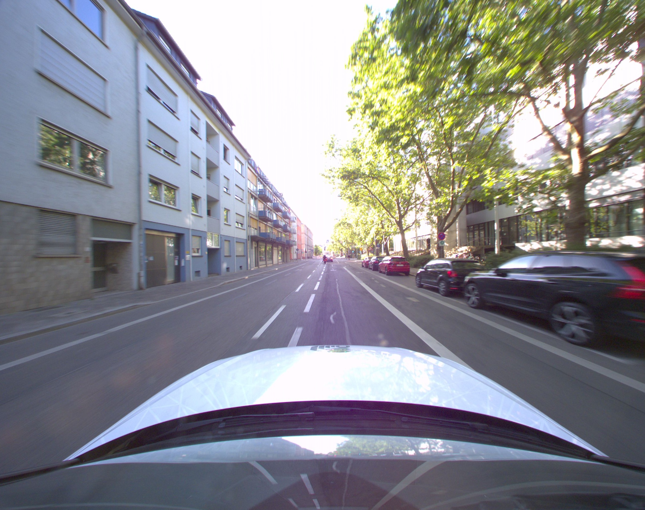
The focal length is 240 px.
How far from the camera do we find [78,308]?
749 centimetres

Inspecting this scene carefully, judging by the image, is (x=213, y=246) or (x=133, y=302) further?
(x=213, y=246)

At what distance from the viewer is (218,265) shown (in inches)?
789

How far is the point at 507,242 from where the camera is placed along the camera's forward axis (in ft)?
95.8

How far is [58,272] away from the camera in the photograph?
807 centimetres

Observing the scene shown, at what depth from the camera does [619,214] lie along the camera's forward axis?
60.7ft

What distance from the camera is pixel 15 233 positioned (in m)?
6.98

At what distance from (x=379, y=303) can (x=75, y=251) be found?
1091 cm

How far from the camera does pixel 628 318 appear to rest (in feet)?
11.7

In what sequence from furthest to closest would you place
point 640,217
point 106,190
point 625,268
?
point 640,217 > point 106,190 > point 625,268

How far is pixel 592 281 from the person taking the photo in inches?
157

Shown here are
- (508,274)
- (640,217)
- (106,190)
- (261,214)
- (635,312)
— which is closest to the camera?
(635,312)

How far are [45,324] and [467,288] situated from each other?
11370 mm

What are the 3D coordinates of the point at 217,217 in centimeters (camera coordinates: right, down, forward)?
(-910, -294, 2007)

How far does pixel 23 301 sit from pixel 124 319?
3.56 meters

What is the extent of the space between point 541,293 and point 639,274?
50.8 inches

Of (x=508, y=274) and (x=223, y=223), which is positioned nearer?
(x=508, y=274)

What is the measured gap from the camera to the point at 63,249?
328 inches

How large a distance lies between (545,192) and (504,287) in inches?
297

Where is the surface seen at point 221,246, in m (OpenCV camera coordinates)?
(-8.81, -0.54, 20.15)

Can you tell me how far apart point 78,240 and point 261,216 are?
22.7 meters

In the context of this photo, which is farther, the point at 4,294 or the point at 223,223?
the point at 223,223

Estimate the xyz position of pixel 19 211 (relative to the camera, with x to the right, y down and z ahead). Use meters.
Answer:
(-9.00, -1.21, 7.07)
